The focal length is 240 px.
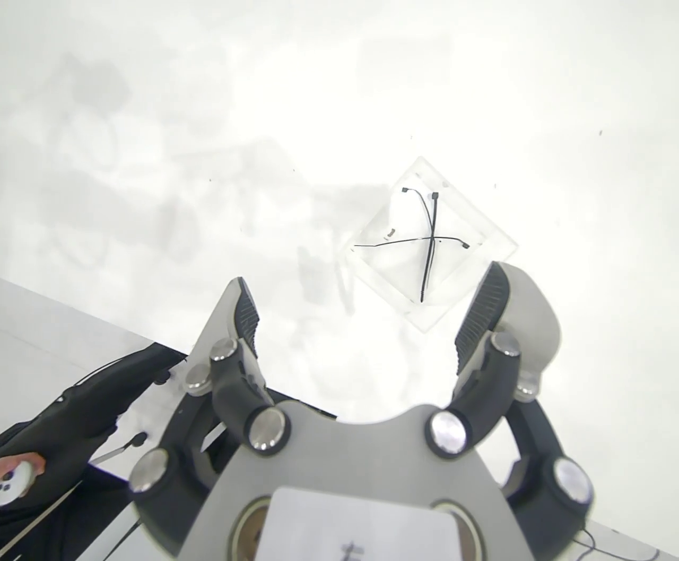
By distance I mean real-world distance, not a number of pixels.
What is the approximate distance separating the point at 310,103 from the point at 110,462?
83.98 inches

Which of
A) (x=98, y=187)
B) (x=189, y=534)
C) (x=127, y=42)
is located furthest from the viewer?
(x=98, y=187)

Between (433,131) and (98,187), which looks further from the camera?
(98,187)

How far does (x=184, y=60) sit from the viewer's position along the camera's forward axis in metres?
0.190

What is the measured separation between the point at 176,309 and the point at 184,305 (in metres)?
0.011

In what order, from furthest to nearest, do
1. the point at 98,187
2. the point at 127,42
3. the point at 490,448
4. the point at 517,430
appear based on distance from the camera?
the point at 490,448
the point at 98,187
the point at 127,42
the point at 517,430

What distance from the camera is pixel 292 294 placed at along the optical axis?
228mm

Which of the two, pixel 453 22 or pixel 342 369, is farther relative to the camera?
pixel 342 369

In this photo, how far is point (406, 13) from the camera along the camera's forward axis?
0.167 m

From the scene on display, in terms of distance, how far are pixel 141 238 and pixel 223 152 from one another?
121mm

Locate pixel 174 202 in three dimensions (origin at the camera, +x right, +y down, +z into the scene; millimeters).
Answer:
(-172, -56, 218)

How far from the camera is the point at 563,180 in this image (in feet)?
0.593

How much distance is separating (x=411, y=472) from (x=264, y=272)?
0.205 m

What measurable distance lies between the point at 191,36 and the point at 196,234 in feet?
0.513

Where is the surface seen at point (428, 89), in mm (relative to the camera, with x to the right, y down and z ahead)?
(51, -129, 176)

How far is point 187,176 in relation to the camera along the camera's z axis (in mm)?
211

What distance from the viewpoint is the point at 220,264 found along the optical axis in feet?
0.748

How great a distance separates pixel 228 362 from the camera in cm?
8.1

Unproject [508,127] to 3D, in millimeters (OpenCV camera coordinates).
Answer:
(111, -100, 176)

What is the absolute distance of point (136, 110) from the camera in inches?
7.99

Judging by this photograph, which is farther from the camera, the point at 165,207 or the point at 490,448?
the point at 490,448

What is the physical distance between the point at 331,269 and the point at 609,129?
0.770 ft

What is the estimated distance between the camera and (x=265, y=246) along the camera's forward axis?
21.9 centimetres
